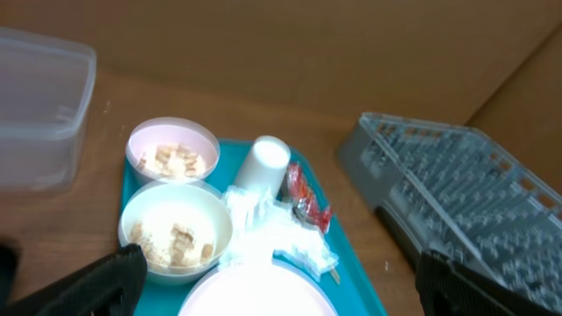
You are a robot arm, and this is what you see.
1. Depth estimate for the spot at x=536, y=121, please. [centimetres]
It's about 82.1 cm away.
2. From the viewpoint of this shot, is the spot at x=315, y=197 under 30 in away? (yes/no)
yes
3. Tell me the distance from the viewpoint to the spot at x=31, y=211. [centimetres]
That's 30.8 cm.
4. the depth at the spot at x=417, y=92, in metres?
The spot at x=417, y=92 sits about 0.816 m away.
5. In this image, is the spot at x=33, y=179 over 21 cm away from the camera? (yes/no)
yes
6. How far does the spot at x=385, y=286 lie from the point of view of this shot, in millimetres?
Roughly 415 mm from the viewpoint.
